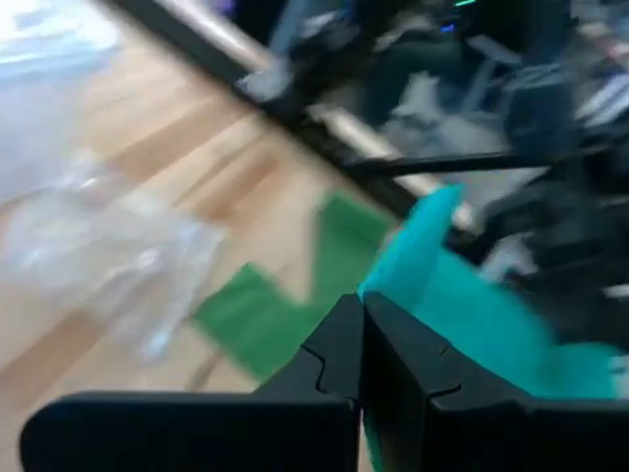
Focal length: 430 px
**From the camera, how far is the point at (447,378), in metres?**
The camera is 0.063 m from the point at (447,378).

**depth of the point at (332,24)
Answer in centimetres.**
I'd say 55.7 cm.

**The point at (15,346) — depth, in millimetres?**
That's 307 mm.

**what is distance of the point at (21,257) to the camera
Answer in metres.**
Maybe 0.348 m.

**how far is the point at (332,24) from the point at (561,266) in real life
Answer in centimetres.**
Looks like 43.1 cm.

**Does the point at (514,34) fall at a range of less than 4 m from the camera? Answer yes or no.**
Yes

